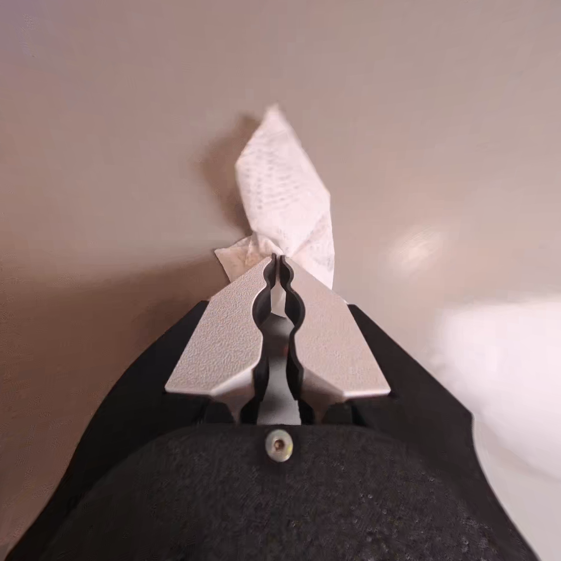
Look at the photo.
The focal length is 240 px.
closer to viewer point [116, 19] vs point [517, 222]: point [517, 222]
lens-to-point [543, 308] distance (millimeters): 139
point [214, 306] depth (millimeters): 93
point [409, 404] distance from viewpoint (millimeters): 61
